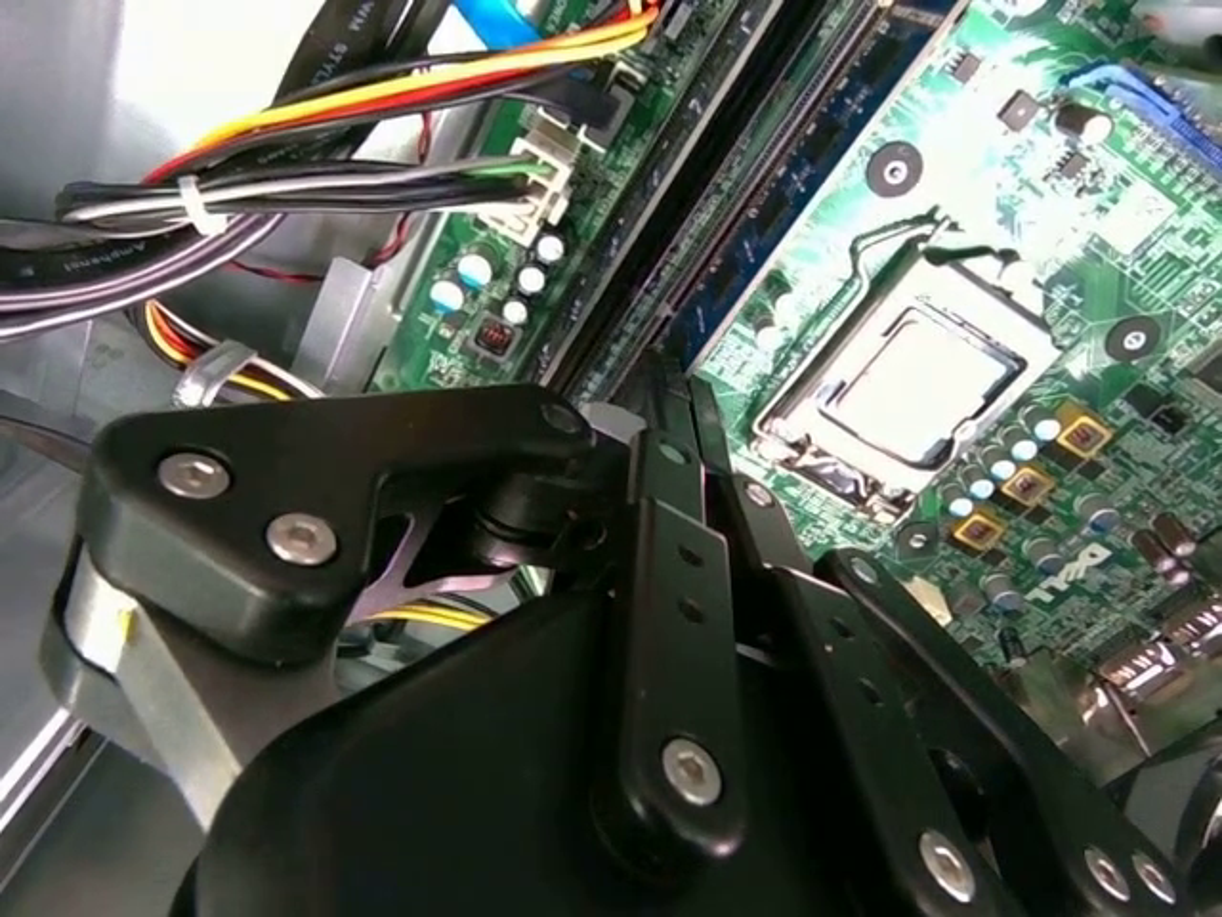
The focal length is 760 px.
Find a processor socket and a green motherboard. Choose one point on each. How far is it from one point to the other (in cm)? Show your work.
Processor socket: pixel (936, 354), depth ≈ 18.3 cm
Green motherboard: pixel (995, 157), depth ≈ 16.1 cm
Offset in the image plane ≈ 4.0 cm
Depth offset = 18.3 - 16.1 = 2.2 cm
Distance = sqrt(offset in the image plane^2 + depth offset^2) = sqrt(4.0^2 + 2.2^2) = 4.6 cm
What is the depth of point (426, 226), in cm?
18.8
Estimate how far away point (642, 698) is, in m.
0.068
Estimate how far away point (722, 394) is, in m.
0.199
